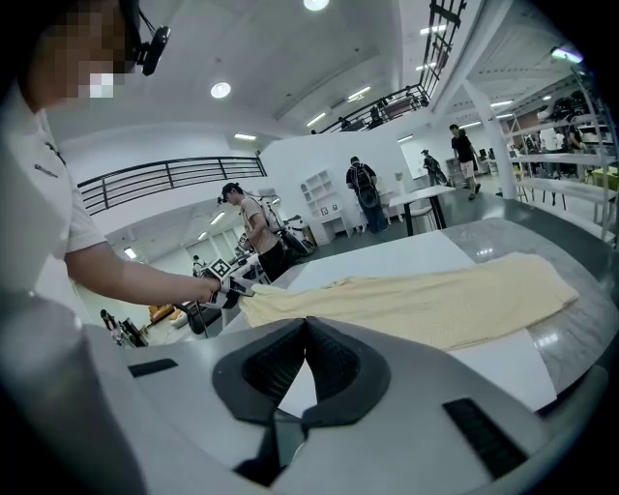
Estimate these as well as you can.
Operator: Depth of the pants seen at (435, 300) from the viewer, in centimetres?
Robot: 25.3 centimetres.
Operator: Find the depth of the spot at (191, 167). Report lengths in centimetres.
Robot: 299.0 centimetres.
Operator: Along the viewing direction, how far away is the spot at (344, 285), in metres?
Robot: 0.477 metres.
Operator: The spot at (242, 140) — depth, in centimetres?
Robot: 574.2 centimetres.
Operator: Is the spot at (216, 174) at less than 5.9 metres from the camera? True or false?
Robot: True.
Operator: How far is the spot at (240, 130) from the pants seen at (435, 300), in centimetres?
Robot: 671.0 centimetres.
